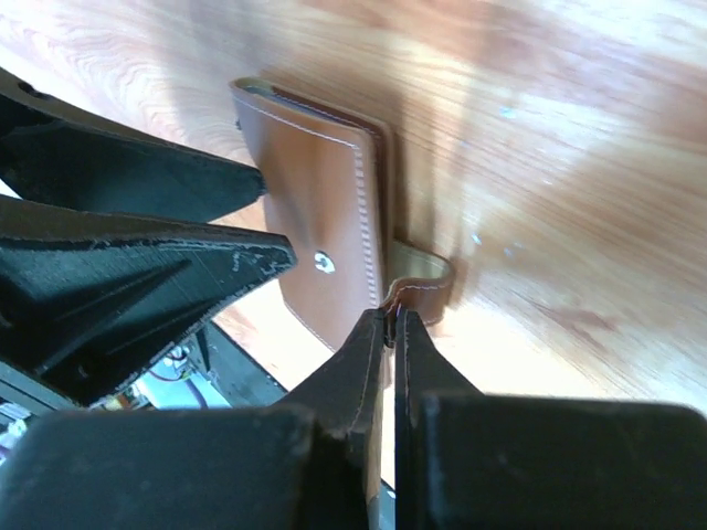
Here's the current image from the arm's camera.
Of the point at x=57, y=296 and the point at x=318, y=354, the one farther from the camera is the point at x=318, y=354.
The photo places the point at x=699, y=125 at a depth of 84 millimeters.
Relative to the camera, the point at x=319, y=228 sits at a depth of 173 millimeters.
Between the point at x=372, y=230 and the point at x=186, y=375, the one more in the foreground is the point at x=372, y=230.
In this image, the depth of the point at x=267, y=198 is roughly 197 millimeters.
